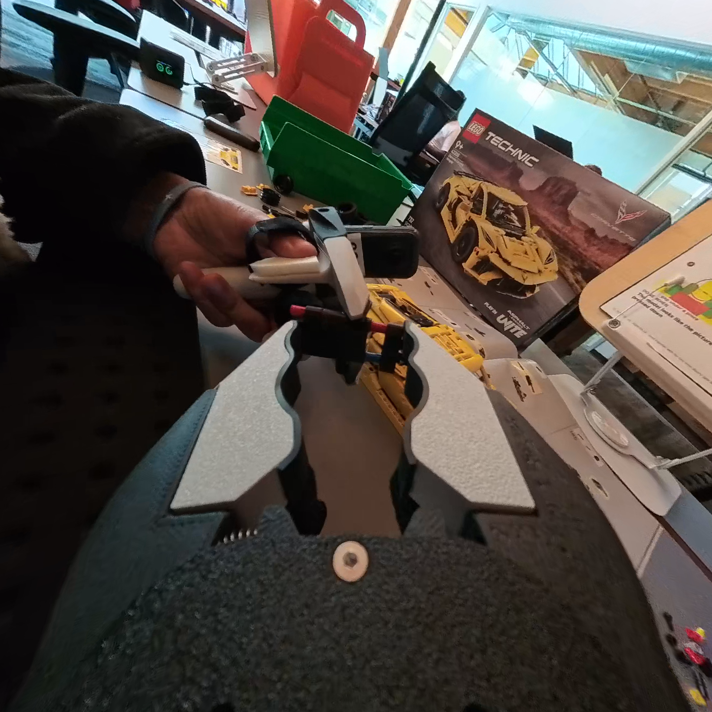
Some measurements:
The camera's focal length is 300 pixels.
Give the 3D distance separating the spot at pixel (439,117) and the spot at pixel (55,527).

Straight line: 215.3cm.

What's the distance to the spot at pixel (55,527) from the camera position?

That's 12.5cm.

Which would the camera see as farther away: the spot at pixel (686,101) or the spot at pixel (128,684)?

The spot at pixel (686,101), it's more distant.

Is the spot at pixel (194,356) at less than 10cm from the camera? Yes or no?

No.

